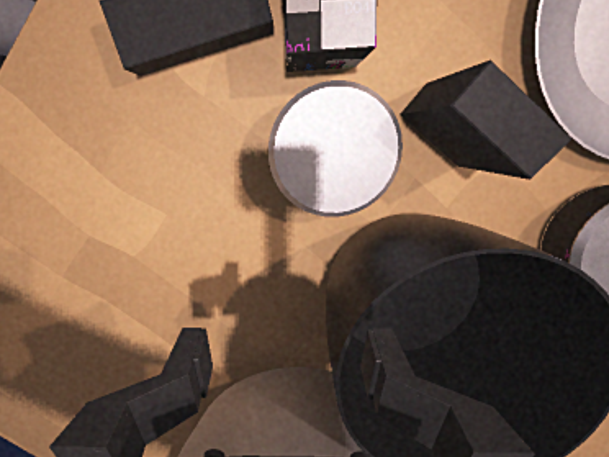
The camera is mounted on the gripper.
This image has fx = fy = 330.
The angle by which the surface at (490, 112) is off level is 0°.
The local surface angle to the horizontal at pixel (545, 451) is 89°.
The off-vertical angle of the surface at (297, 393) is 11°.
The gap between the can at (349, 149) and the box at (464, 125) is 0.5 in.
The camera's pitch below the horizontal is 74°.
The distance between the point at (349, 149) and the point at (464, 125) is 2.5 in.
